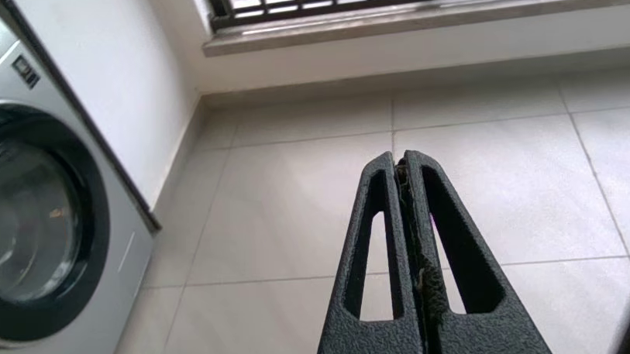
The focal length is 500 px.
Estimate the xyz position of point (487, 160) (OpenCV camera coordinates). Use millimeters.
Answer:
(526, -50, 1491)

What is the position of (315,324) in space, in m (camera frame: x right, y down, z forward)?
(0.001, 0.362, 1.232)

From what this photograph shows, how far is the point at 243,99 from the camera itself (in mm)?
1936

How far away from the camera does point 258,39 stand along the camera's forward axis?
1.75m

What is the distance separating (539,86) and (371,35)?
60.9cm

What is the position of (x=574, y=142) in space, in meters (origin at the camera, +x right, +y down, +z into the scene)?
(0.793, -0.105, 1.467)

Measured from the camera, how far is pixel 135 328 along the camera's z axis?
1371 mm

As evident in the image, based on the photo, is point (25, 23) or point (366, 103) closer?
point (25, 23)

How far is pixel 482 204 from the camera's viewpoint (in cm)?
138.5

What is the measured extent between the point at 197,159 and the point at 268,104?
34.2cm

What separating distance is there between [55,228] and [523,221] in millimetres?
1149

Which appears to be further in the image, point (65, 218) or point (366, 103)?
point (366, 103)

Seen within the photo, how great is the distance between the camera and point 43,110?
3.631 ft

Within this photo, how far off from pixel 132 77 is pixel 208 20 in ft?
1.36

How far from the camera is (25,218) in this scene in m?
1.08

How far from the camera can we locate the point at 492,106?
5.404 ft

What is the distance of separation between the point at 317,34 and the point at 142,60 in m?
0.56

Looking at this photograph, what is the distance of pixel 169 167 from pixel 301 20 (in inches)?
26.71

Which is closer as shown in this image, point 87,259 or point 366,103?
point 87,259

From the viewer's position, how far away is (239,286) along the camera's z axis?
1385mm

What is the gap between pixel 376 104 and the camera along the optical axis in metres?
1.78
